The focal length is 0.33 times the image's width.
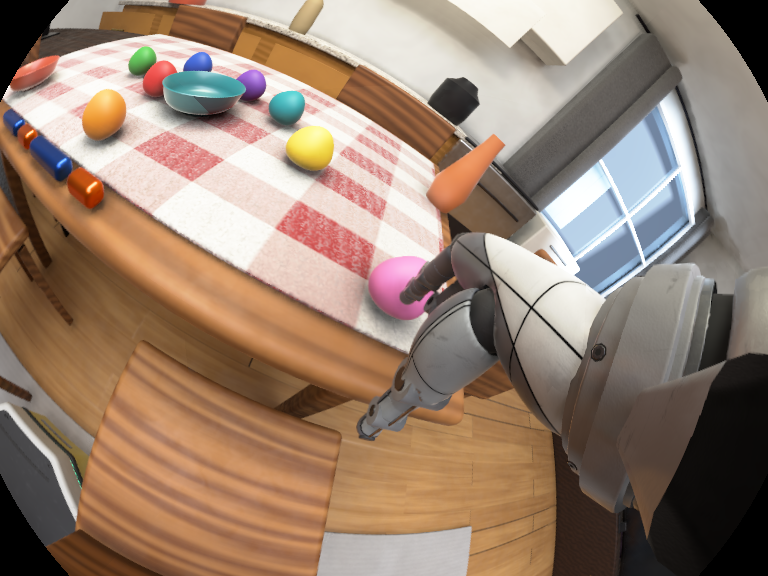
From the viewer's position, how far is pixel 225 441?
0.993 feet

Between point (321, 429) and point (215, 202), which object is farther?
point (321, 429)

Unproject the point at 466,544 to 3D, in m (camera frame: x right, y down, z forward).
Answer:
(0.405, 1.258, 0.761)

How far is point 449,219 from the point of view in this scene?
4.619 ft

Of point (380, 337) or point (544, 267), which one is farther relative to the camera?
point (380, 337)

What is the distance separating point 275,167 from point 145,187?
0.589ft

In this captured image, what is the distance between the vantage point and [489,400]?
1462 mm

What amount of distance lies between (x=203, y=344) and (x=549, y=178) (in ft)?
6.842

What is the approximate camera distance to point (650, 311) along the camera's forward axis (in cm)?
2.9

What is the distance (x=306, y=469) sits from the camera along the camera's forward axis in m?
0.350

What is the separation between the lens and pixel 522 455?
4.421ft

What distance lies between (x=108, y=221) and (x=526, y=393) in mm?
328

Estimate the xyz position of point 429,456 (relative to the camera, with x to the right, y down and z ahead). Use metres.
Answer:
(0.212, 0.785, 1.008)

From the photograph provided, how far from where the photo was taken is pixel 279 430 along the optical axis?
367 millimetres

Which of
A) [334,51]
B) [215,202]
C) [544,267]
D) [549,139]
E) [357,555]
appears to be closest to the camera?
[544,267]

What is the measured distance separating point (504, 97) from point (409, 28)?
2.373 ft

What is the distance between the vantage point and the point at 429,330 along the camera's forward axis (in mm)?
94

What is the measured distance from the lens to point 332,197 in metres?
0.343

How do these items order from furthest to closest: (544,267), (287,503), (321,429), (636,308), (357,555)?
1. (357,555)
2. (321,429)
3. (287,503)
4. (544,267)
5. (636,308)

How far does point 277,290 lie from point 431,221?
35.5 cm

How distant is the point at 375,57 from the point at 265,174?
149.6cm

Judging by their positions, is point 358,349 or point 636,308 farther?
point 358,349

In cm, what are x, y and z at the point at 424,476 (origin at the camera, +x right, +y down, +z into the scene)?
(18.2, 84.8, 93.1)
